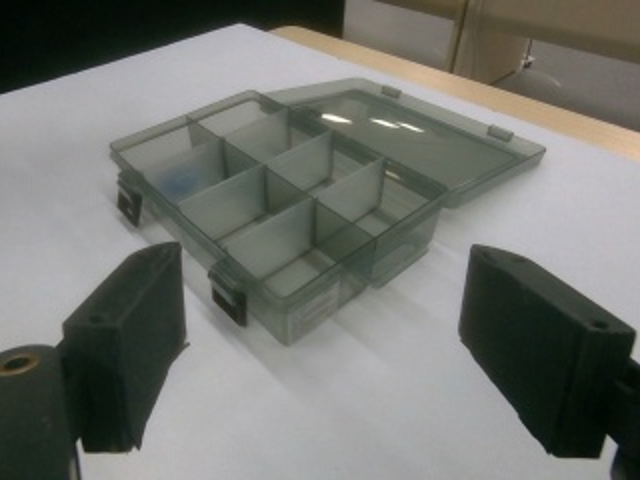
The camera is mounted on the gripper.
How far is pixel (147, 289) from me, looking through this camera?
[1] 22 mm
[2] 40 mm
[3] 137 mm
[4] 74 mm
[4]
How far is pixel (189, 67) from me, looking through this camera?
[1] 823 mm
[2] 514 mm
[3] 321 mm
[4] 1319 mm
[2]
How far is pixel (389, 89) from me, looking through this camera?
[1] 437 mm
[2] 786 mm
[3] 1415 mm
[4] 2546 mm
[1]
